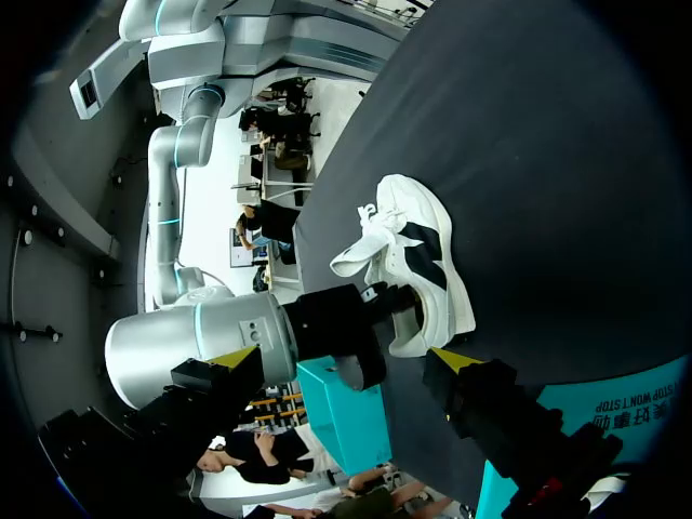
> Depth reading at the surface at (309, 110)?
1. 437.1 inches
2. 800.3 inches
3. 130.4 inches
4. 238.7 inches
3
> The surface at (223, 91) or the surface at (275, 376): which one is nearer the camera?
1. the surface at (223, 91)
2. the surface at (275, 376)
2
> Length of the straight line joining the surface at (309, 110) and the surface at (275, 376)?
1. 325.1 inches
2. 166.7 inches
2
